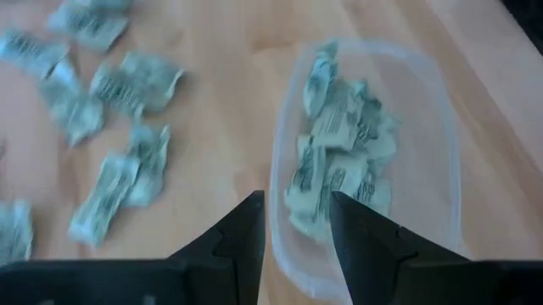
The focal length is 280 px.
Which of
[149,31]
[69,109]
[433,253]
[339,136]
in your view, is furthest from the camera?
[149,31]

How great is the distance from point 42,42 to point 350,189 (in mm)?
252

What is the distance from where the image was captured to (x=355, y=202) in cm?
9.5

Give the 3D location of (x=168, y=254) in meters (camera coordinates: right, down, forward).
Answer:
(-0.066, 0.062, 0.170)

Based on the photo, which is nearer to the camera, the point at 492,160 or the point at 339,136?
the point at 339,136

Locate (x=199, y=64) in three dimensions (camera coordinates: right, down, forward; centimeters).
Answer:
(-5.8, -7.0, 21.4)

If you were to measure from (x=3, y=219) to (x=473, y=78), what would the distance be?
0.346 metres

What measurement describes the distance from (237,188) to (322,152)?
0.202 feet

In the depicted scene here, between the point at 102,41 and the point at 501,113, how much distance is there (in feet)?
1.036

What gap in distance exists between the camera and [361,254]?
77 mm

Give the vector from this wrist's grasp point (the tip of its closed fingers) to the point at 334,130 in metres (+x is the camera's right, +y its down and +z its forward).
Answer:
(0.027, -0.035, 0.061)

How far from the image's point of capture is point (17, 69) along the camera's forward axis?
20.5cm

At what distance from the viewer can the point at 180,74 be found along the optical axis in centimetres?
20.4

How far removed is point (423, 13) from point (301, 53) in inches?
4.68

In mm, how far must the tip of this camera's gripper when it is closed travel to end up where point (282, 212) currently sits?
74

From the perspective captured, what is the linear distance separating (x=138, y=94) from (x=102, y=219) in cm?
8.8

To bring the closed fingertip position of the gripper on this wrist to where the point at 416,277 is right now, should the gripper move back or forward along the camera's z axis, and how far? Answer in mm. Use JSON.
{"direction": "back", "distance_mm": 57}

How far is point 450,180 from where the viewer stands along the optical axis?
0.632 feet

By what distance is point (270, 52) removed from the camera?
0.220 meters

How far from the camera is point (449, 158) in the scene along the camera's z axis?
198 millimetres

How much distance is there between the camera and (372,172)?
179mm

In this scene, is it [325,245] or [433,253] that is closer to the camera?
[433,253]

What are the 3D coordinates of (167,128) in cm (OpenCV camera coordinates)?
(-7.4, -1.9, 19.1)

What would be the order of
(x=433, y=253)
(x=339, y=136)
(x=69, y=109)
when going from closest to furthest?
(x=433, y=253) → (x=339, y=136) → (x=69, y=109)

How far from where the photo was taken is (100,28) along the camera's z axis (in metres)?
0.216

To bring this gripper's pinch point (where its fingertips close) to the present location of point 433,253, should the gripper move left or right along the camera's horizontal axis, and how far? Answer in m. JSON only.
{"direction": "right", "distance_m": 0.025}

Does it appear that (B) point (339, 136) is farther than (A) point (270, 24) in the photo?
No
